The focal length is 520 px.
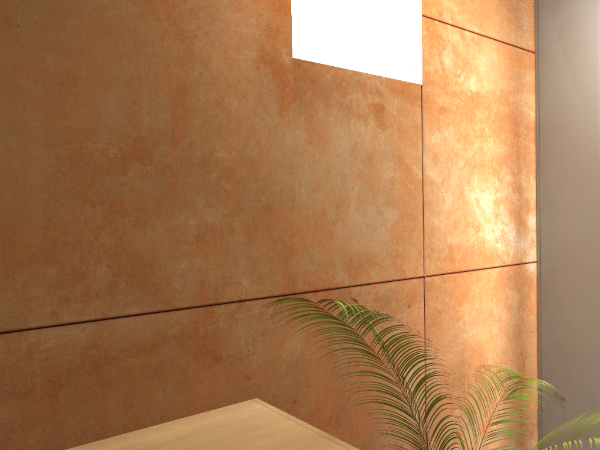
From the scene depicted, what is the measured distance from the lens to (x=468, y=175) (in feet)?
6.91

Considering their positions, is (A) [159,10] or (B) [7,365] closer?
(B) [7,365]

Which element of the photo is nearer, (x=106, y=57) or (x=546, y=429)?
(x=106, y=57)

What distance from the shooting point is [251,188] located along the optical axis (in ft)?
4.86

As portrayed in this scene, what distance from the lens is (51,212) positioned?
3.82ft

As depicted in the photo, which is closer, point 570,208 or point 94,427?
point 94,427

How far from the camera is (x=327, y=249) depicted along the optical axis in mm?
1656

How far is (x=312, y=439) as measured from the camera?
3.98 ft

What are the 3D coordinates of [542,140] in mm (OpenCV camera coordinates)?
(1115, -389, 2390)

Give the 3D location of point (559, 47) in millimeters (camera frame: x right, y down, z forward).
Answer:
(1158, -792, 2315)

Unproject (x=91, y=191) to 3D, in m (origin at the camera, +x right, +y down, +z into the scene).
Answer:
(-0.49, -0.08, 1.22)

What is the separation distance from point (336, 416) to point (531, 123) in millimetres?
1614

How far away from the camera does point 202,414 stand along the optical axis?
1.38 meters

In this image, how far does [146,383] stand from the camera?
130 centimetres

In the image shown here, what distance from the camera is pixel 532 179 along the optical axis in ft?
7.89

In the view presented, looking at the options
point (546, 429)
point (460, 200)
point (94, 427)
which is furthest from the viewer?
point (546, 429)

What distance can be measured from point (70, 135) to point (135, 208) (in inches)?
8.8

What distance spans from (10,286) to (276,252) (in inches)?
27.4

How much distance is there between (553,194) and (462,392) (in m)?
0.99

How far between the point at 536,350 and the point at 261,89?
182cm

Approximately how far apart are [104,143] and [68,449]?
0.71 metres

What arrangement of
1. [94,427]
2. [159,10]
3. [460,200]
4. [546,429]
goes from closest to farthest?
1. [94,427]
2. [159,10]
3. [460,200]
4. [546,429]

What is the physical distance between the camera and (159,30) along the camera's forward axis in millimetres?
1313
